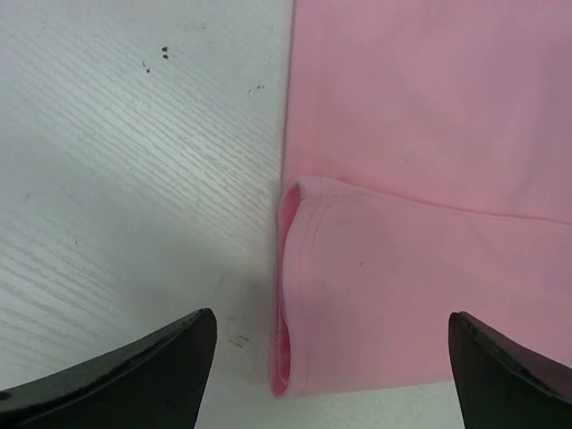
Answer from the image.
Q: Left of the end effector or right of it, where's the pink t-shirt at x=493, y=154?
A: Right.
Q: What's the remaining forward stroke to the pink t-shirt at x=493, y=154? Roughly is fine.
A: 14 centimetres.
